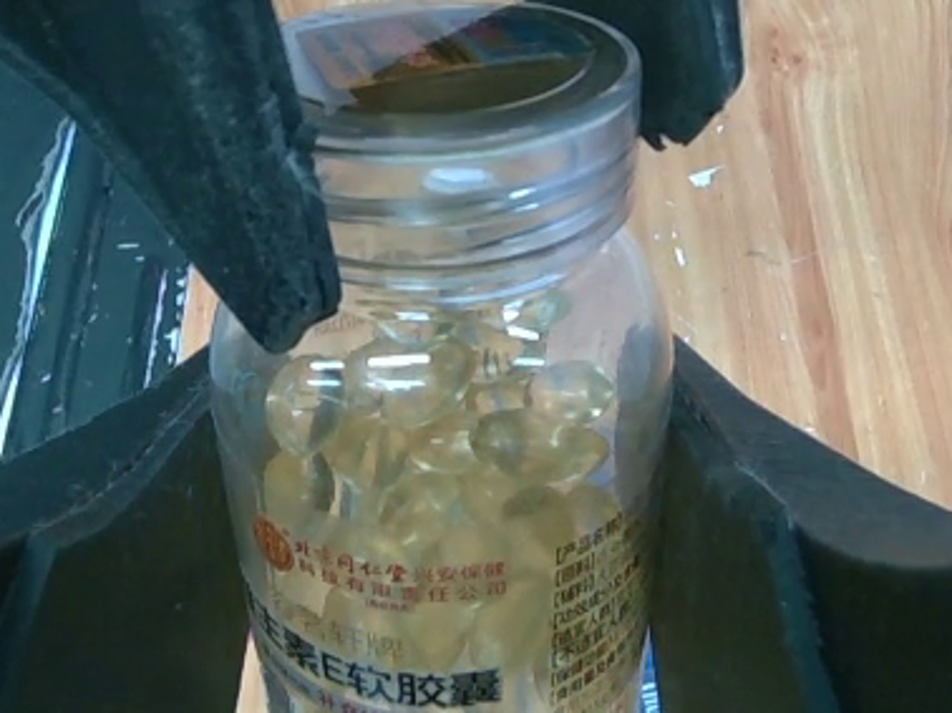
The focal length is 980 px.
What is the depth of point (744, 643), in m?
0.078
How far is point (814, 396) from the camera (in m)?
0.394
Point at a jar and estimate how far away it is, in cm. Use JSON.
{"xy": [442, 469], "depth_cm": 9.1}
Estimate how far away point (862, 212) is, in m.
0.435
